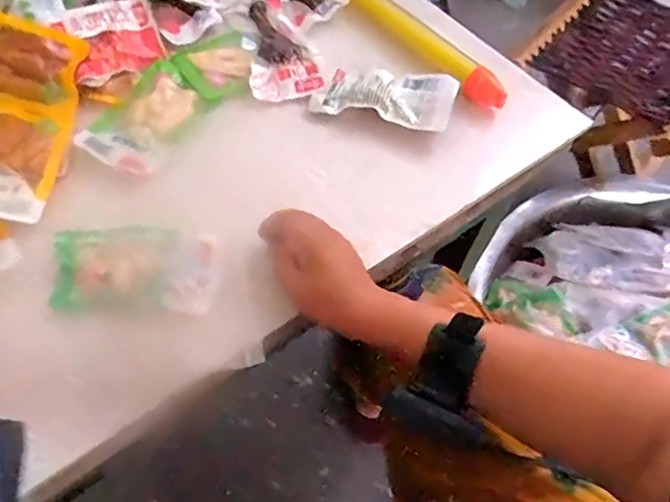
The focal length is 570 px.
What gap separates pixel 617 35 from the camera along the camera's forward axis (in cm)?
93.1

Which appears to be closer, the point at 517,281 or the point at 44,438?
the point at 44,438

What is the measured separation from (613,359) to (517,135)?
0.28 metres

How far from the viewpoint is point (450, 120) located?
54.8 cm

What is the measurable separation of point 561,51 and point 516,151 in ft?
1.47

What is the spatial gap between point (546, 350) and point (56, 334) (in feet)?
1.18

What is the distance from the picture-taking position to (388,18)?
25.23 inches

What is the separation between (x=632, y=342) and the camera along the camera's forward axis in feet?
2.55

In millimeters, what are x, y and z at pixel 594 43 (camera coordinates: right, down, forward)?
(409, -328, 915)

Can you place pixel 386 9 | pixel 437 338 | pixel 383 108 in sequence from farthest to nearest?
pixel 386 9 > pixel 383 108 > pixel 437 338

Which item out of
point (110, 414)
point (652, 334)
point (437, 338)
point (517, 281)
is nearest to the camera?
point (437, 338)

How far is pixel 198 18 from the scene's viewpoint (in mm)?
613

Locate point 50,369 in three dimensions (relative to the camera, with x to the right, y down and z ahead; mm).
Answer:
(-218, 92, 427)

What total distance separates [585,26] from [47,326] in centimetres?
89.8

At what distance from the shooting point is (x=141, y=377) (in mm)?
435

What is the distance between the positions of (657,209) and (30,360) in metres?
0.93

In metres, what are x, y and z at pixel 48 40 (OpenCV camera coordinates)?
(-0.269, -0.197, 0.531)

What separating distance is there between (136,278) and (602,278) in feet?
2.20

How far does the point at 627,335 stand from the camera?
0.78 m

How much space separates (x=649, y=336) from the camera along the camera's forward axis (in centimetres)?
77.9

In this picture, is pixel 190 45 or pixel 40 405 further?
pixel 190 45

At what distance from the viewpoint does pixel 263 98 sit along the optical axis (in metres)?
0.56

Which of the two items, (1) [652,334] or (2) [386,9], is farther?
(1) [652,334]
